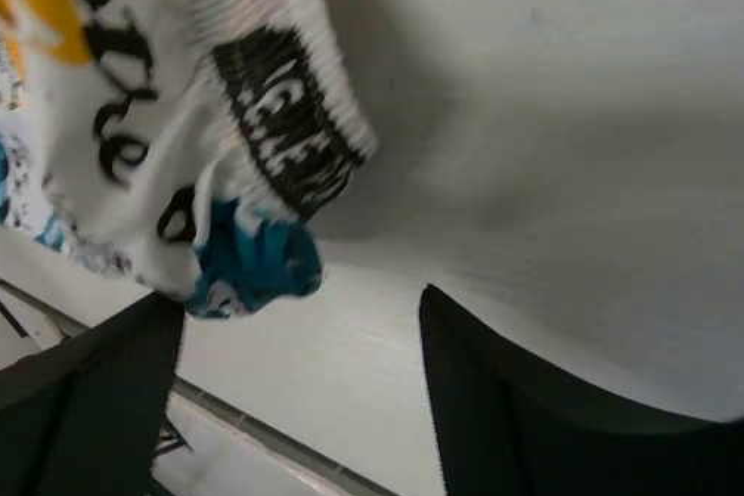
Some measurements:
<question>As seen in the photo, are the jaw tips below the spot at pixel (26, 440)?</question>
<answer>No.</answer>
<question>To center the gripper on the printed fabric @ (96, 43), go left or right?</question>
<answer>Left, as far as I can tell.</answer>
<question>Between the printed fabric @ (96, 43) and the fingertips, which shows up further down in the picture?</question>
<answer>In the picture, the fingertips appear further down.</answer>
